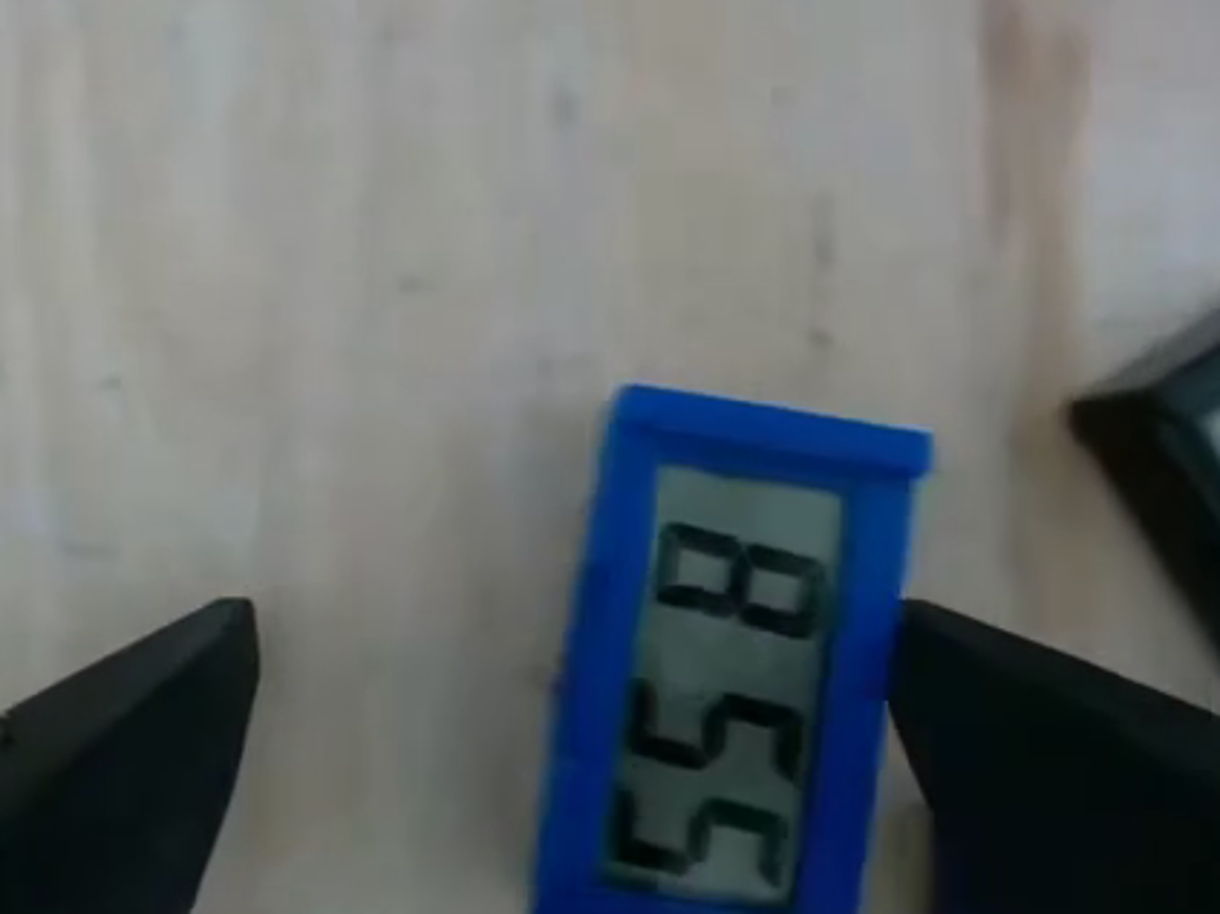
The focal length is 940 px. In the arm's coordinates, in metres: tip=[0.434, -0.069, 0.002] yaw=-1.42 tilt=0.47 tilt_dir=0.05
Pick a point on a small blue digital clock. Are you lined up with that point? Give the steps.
Small blue digital clock: at (734, 696)
Spot straight below the gripper: (567, 630)
Offset right in the image ≈ 0.018 m
Offset up in the image ≈ -0.007 m
Image right, in the arm's axes = (cos(yaw), sin(yaw)) = (cos(-1.42), sin(-1.42)) = (0.150, -0.989)
Image up, in the arm's axes = (-sin(yaw), cos(yaw)) = (0.989, 0.150)
Move = offset right * image right + offset up * image up = 0.018 * (0.150, -0.989) + (-0.007) * (0.989, 0.150) = (-0.004, -0.019) m
Target = tip + move = (0.434, -0.069) + (-0.004, -0.019) = (0.430, -0.088) m
Distance to move = sqrt((-0.004)^2 + (-0.019)^2) = 0.019 m
Lined up (within 0.02 m)? 0.019 < 0.02, so yes
